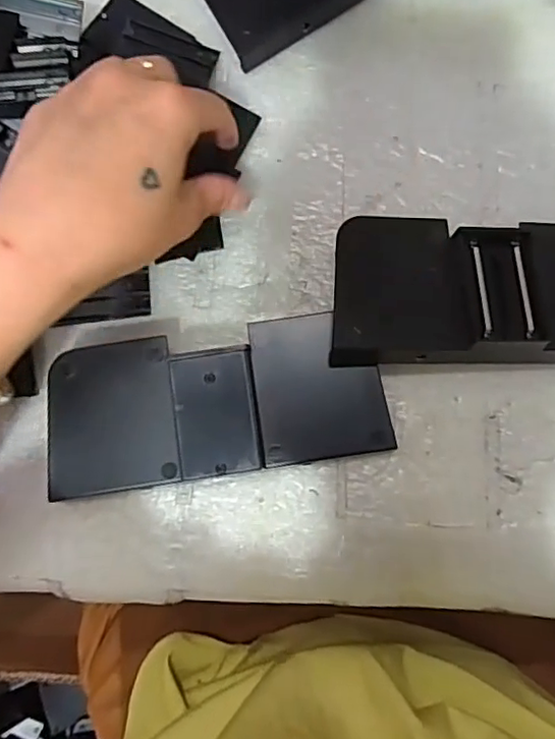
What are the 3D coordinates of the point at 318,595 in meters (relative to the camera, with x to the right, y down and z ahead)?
(0.021, 0.111, 0.310)

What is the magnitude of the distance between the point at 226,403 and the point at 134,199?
4.30 inches

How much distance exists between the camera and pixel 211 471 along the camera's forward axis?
290mm

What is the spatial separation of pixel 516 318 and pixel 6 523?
274mm

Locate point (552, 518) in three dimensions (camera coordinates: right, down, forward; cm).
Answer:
(13.9, 7.4, 30.3)

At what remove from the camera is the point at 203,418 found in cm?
29.0

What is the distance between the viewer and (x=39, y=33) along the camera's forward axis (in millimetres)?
313

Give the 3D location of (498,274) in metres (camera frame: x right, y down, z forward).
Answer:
(0.110, -0.047, 0.288)

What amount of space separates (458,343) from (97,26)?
272mm

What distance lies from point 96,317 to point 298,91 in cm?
17.2

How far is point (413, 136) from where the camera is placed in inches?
12.81

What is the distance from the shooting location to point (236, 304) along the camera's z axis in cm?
32.5

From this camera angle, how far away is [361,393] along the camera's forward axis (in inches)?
11.74

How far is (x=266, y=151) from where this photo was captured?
13.05 inches

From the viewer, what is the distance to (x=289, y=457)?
0.299 meters

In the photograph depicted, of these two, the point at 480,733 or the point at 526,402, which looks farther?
the point at 526,402

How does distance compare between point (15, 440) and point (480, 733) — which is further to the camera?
point (15, 440)

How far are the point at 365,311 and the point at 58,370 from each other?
153 mm

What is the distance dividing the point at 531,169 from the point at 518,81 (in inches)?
2.13

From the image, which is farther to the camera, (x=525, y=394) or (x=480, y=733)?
(x=525, y=394)

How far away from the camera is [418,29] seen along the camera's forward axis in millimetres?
332
